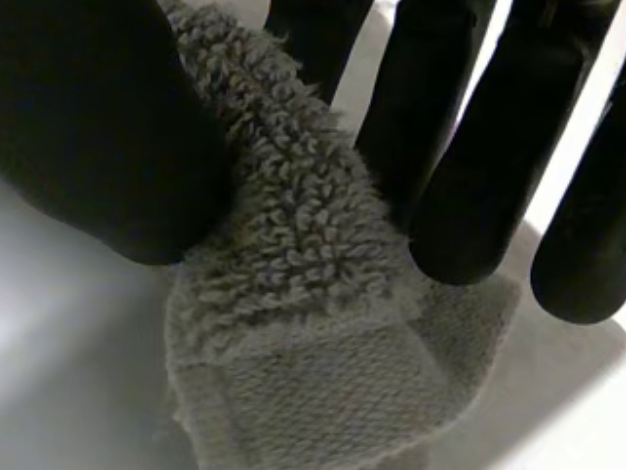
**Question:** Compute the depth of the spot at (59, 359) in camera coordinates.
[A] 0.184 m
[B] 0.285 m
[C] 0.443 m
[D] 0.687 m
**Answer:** A

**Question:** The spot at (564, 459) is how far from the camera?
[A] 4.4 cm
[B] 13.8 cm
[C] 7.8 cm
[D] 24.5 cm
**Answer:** D

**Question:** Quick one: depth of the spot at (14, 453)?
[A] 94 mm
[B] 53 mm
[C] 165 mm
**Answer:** C

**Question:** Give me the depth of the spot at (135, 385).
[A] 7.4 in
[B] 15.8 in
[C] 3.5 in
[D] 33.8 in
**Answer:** A

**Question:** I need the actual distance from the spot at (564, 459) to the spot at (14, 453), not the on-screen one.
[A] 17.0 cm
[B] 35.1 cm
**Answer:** A

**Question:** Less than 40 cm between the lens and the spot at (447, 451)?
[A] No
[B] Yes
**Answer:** B

